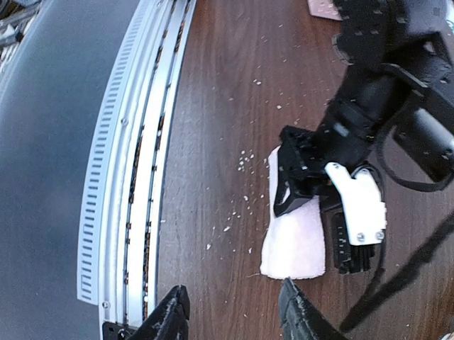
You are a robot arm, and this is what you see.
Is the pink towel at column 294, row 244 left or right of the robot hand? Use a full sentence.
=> With respect to the fingers, the pink towel at column 294, row 244 is located on the right.
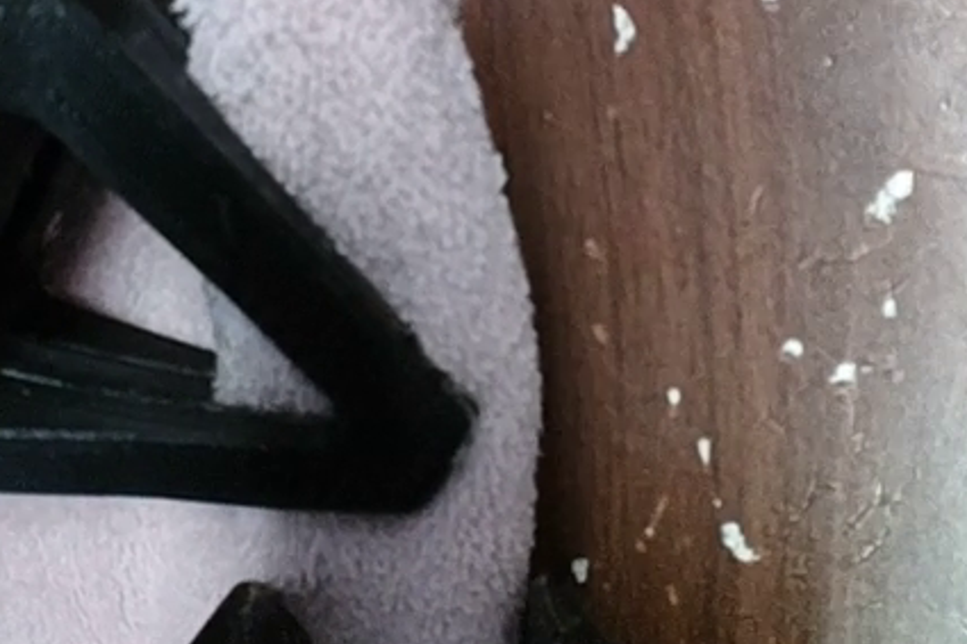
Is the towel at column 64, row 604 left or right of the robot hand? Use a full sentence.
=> With respect to the fingers, the towel at column 64, row 604 is located on the left.
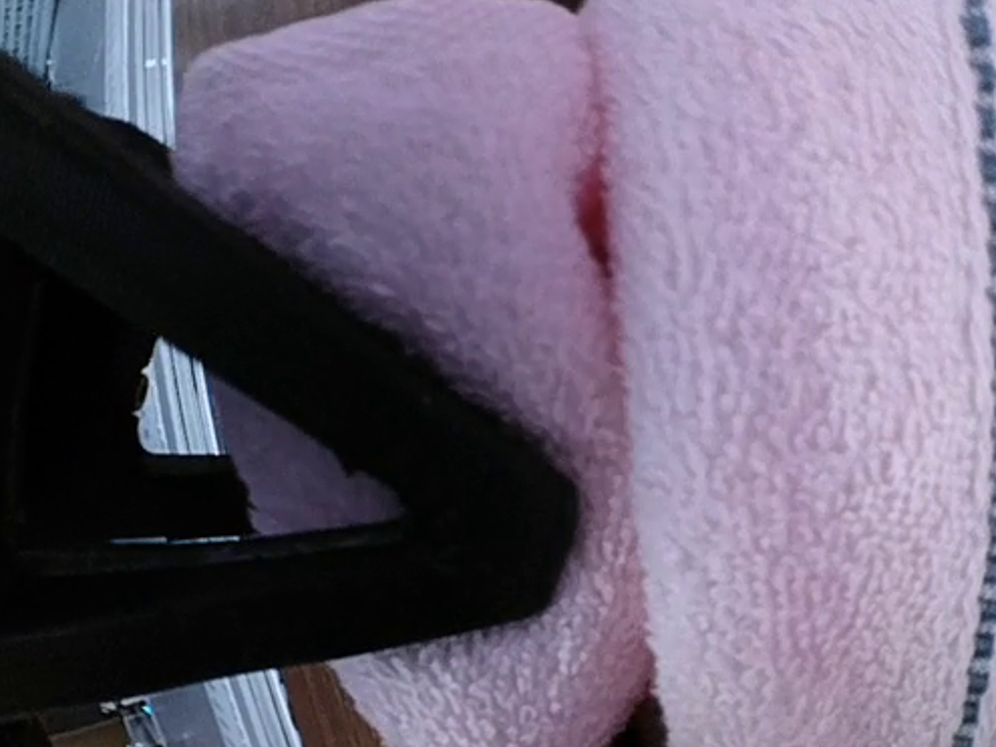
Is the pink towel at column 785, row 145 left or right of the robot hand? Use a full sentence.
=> With respect to the fingers, the pink towel at column 785, row 145 is located on the right.
